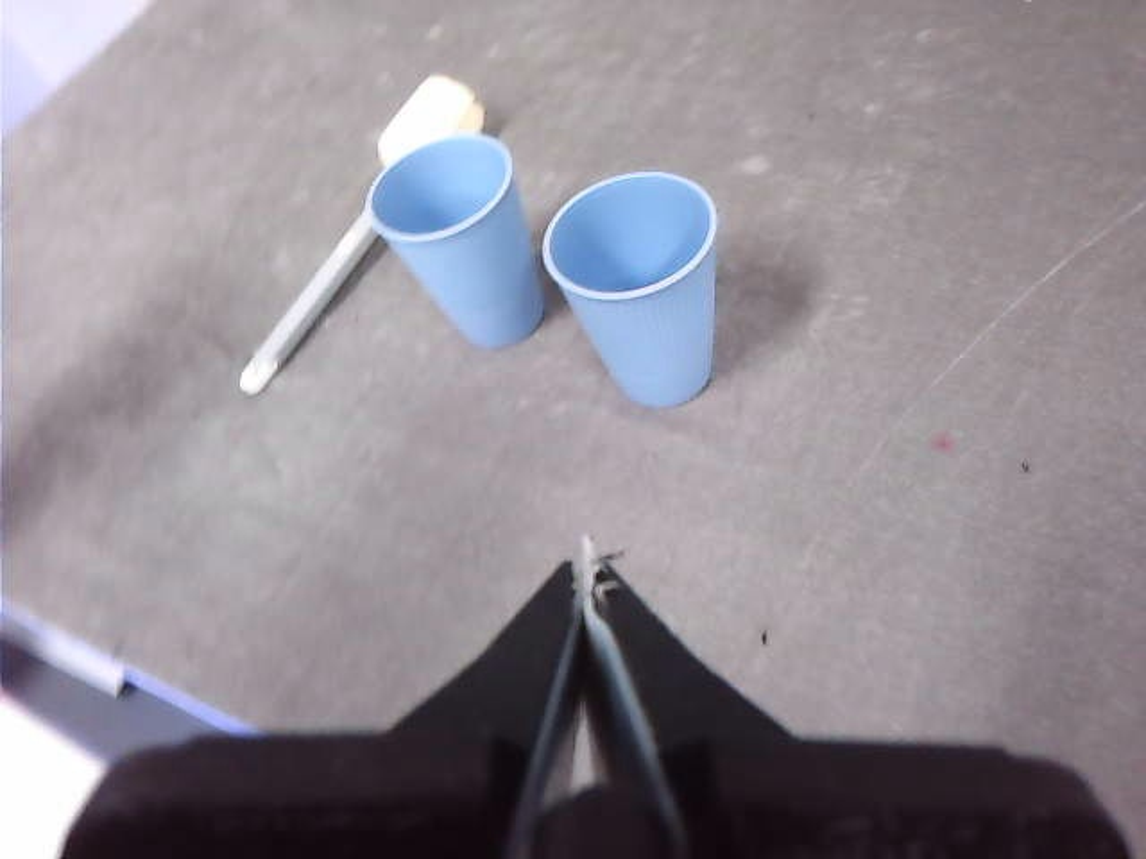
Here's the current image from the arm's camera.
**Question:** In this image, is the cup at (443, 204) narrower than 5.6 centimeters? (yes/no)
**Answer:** no

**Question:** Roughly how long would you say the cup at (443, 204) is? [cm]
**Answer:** about 11.8 centimeters

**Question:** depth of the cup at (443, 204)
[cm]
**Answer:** about 48.1 centimeters

